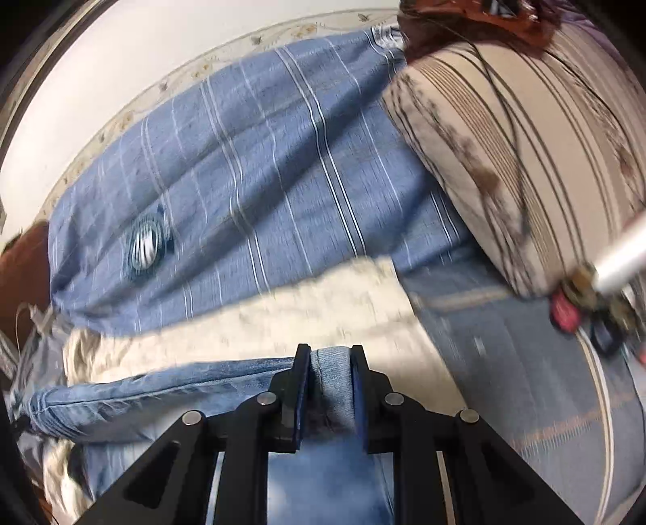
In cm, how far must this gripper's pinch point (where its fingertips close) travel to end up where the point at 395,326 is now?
15.7

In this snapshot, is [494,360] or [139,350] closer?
[494,360]

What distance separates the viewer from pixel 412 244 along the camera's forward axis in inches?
14.37

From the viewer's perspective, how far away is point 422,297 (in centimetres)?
31.9

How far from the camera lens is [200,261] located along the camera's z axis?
1.226 feet

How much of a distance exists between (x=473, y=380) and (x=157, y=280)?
521 mm

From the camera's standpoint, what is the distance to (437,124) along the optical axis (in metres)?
0.174

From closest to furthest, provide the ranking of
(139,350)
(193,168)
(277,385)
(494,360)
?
(277,385) → (494,360) → (193,168) → (139,350)

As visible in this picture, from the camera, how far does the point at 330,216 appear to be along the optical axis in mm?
355

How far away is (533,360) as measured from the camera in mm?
193

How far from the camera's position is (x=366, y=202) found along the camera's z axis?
34.5cm

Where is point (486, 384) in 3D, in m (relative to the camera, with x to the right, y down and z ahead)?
(0.157, 0.099, 0.195)

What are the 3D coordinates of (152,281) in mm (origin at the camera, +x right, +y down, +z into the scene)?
(-342, -7, 398)

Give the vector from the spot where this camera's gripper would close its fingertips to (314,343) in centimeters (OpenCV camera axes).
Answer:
(-1.6, 3.0, 15.1)

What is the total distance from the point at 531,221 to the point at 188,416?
284 millimetres

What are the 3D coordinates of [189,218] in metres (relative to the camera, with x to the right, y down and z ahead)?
(-0.240, -0.116, 0.373)

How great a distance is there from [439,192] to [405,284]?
0.503 ft

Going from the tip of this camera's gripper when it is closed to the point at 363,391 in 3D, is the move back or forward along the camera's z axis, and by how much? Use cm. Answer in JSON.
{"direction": "back", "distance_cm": 4.9}

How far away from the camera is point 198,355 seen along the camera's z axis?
33.0 centimetres

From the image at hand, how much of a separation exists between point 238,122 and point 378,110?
22.5 centimetres

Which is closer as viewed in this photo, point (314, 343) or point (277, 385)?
point (277, 385)

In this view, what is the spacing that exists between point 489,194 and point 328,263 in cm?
24.0

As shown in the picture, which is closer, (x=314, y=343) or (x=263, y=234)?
(x=314, y=343)

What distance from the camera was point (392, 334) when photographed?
269 millimetres

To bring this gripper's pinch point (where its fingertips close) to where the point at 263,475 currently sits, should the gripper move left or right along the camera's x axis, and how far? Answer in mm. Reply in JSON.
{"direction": "left", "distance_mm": 17}

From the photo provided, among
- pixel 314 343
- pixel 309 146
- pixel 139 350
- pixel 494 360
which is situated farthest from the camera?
pixel 139 350

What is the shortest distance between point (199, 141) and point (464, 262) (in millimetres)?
492
